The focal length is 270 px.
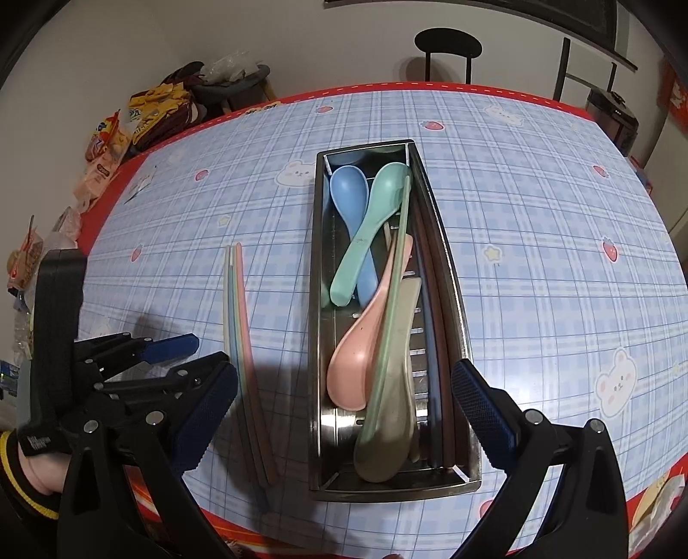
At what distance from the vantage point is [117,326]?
25.8cm

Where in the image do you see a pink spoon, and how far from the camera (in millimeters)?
(361,357), 174 millimeters

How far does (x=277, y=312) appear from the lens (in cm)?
21.9

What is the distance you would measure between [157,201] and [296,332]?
371 millimetres

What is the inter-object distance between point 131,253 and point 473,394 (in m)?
0.454

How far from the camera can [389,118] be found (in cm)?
31.9

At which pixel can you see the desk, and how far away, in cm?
[537,257], 19.0 cm

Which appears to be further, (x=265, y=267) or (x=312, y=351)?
(x=265, y=267)

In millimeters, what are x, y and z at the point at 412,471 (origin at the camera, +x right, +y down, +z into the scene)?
(47, 125, 142)

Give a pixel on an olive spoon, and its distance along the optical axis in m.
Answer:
[391, 422], 0.147 m

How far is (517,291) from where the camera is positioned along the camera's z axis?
183 millimetres

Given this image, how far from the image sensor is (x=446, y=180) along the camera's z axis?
24.7cm

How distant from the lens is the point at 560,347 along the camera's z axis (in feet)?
0.504

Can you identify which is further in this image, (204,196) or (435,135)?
(204,196)

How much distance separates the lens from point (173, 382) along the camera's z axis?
13.0 cm

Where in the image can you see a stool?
[447, 47]

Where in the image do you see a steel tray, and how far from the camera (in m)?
(466,481), 0.104 m

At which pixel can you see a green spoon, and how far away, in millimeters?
[369,232], 203 millimeters

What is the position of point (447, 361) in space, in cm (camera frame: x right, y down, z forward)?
(7.2, 5.2, 16.7)

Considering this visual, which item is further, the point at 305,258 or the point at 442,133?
the point at 442,133

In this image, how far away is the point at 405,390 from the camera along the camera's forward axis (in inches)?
6.11

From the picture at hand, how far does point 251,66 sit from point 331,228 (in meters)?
0.983

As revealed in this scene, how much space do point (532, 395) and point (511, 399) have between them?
118 mm
